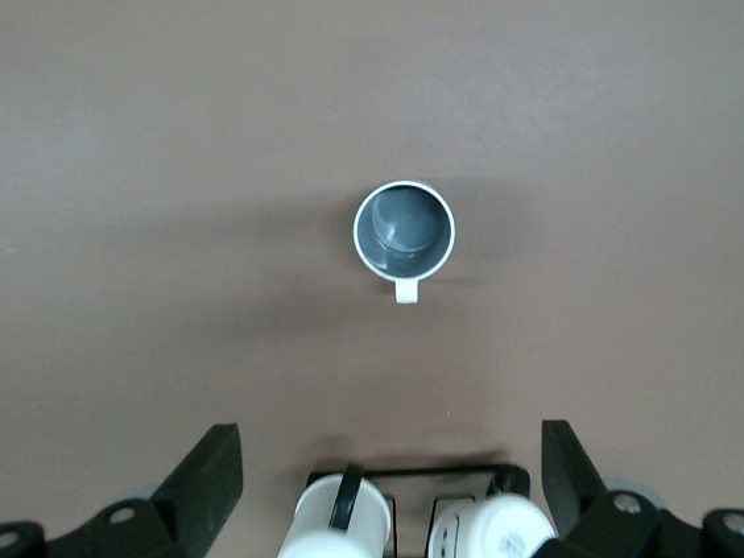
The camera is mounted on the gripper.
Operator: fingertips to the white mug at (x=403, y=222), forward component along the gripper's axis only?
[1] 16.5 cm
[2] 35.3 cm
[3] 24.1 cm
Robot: [2]
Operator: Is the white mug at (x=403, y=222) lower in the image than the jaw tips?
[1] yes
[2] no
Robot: [2]
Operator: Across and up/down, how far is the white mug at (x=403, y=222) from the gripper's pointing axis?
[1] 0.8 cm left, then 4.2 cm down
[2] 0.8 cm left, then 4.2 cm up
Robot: [2]
